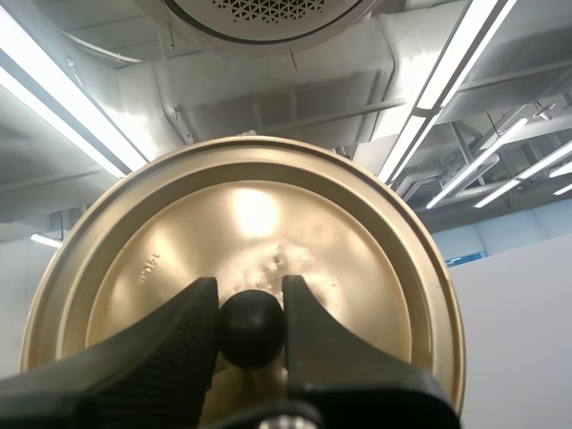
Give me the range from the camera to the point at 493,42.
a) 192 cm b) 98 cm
a) 192 cm
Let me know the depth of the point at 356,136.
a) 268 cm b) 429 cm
a) 268 cm
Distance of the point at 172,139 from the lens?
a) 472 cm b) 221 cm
b) 221 cm
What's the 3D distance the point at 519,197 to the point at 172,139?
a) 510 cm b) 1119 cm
a) 510 cm
